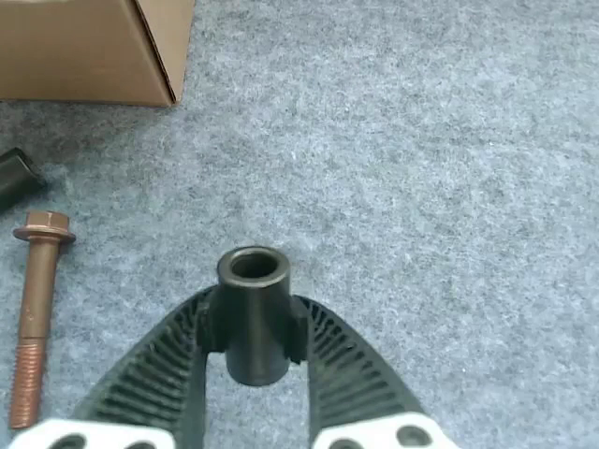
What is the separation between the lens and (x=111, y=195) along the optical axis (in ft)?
0.566

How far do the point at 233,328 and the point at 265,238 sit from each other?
0.063m

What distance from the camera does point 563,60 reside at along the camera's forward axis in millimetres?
200

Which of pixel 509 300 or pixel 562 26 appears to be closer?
pixel 509 300

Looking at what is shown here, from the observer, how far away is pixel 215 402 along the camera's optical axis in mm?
148

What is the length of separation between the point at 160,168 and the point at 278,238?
0.057 meters

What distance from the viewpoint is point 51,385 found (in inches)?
5.85

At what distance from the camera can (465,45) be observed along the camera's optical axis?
201mm

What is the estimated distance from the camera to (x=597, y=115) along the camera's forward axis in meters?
0.190

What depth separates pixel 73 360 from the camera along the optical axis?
152mm

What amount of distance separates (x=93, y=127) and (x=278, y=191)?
84 mm

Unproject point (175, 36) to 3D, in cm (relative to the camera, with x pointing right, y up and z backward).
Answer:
(-4.9, 7.5, -17.8)

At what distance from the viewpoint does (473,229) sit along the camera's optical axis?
0.563 feet

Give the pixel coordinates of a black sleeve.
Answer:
[254,311]

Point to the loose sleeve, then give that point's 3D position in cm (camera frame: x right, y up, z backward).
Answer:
(16, 174), at (-10.5, 1.6, -16.2)

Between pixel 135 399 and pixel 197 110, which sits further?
pixel 197 110

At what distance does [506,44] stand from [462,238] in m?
0.101

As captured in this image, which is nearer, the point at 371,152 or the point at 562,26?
the point at 371,152

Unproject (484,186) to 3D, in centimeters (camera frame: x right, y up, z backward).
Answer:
(7.9, 1.2, -17.8)
